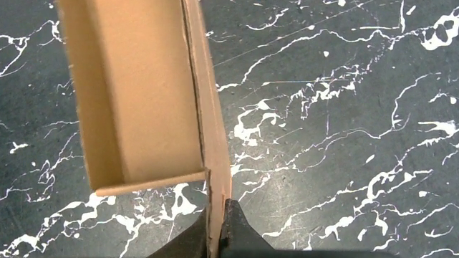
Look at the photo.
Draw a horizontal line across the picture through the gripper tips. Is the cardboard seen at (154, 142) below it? no
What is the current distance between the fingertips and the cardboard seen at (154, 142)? 5.1 inches
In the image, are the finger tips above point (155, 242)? yes
